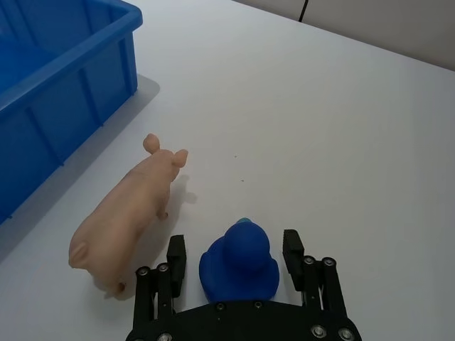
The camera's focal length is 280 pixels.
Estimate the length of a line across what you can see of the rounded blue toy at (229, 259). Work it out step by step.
Actual size ≈ 4.2 cm
Edge pixels: (200, 261), (272, 258)
Size in pixels = √((272 - 200)² + (261 - 258)²) = 72 px
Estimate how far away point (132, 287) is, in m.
0.166
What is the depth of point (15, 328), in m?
0.146
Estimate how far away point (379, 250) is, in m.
0.205
